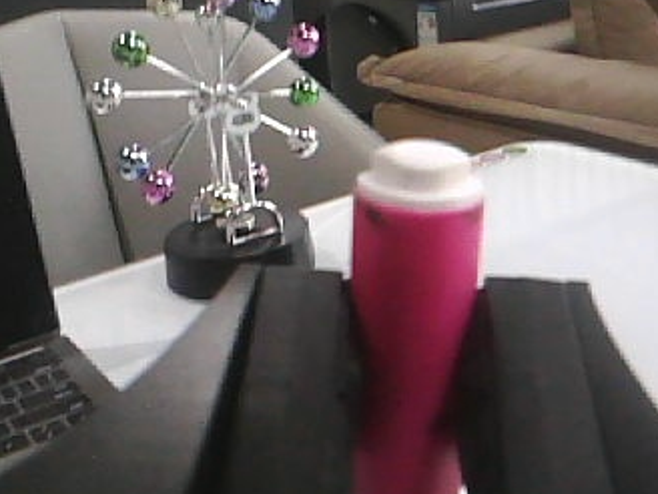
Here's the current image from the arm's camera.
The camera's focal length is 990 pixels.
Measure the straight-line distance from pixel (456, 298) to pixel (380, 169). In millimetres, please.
16 millimeters
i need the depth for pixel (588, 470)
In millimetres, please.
82 millimeters
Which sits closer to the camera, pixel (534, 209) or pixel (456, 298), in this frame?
pixel (456, 298)
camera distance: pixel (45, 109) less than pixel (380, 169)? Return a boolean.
false
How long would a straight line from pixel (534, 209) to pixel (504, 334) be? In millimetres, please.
711 millimeters
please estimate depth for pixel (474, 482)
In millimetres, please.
95 millimeters
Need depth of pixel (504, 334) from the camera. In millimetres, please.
100 millimeters
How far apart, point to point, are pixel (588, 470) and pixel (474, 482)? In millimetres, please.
15 millimeters
